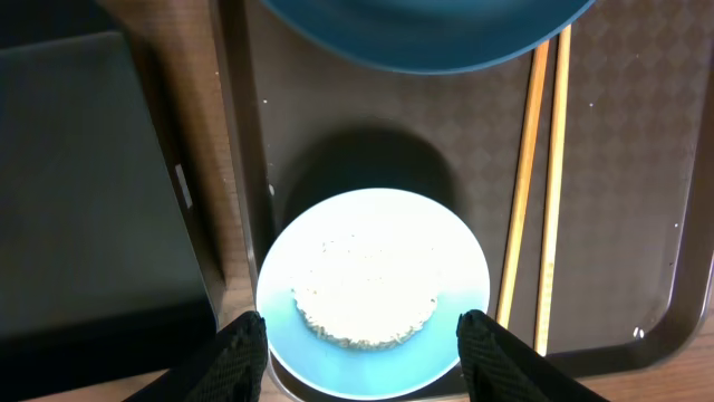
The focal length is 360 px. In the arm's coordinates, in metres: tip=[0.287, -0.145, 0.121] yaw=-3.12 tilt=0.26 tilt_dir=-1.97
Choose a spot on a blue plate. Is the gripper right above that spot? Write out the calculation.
Blue plate: pixel (422, 37)
Going straight down, the gripper lands at: (336, 218)
Offset right in the image ≈ 0.044 m
Offset up in the image ≈ 0.096 m
Image right, in the arm's axes = (cos(yaw), sin(yaw)) = (cos(-3.12), sin(-3.12)) = (-1.000, -0.022)
Image up, in the arm's axes = (-sin(yaw), cos(yaw)) = (0.022, -1.000)
Move = offset right × image right + offset up × image up = 0.044 × (-1.000, -0.022) + 0.096 × (0.022, -1.000) = (-0.042, -0.097) m
Target = tip + move = (0.287, -0.145) + (-0.042, -0.097) = (0.245, -0.242) m
Distance to move = √((-0.042)² + (-0.097)²) = 0.106 m
Lined up (within 0.02 m)? 0.106 ≥ 0.02, so no
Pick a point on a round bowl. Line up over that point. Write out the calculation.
Round bowl: pixel (370, 218)
Going straight down, the gripper lands at: (336, 218)
Offset right in the image ≈ 0.020 m
Offset up in the image ≈ -0.001 m
Image right, in the arm's axes = (cos(yaw), sin(yaw)) = (cos(-3.12), sin(-3.12)) = (-1.000, -0.022)
Image up, in the arm's axes = (-sin(yaw), cos(yaw)) = (0.022, -1.000)
Move = offset right × image right + offset up × image up = 0.020 × (-1.000, -0.022) + (-0.001) × (0.022, -1.000) = (-0.020, 0.001) m
Target = tip + move = (0.287, -0.145) + (-0.020, 0.001) = (0.267, -0.144) m
Distance to move = √((-0.020)² + 0.001²) = 0.02002 m
Lined up before moving (within 0.02 m)? 0.02002 ≥ 0.02, so no
